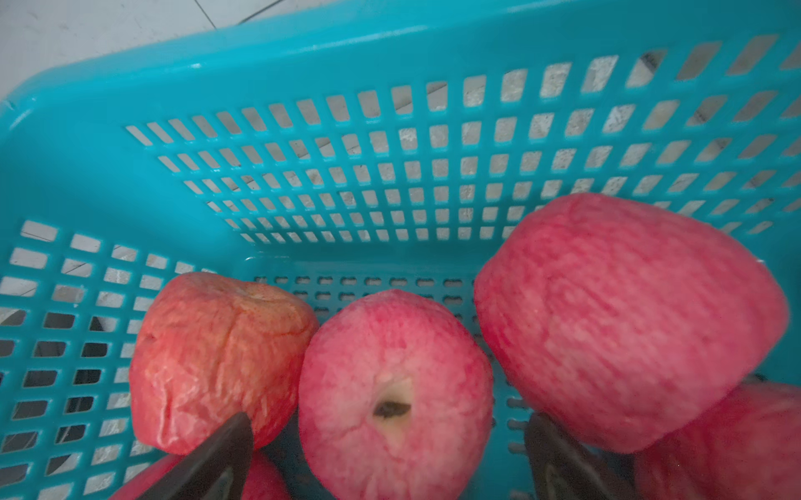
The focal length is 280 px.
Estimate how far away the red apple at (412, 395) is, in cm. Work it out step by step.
Actual size ≈ 6.7 cm
Edges: (299, 395), (492, 395)
Apparent size = 492 − 299 = 193 px
Distance from the camera = focal length × actual size ÷ apparent size = 280 × 6.7 ÷ 193 = 9.7 cm
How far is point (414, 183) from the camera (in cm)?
11.5
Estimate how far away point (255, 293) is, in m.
0.134
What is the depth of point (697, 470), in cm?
8.0
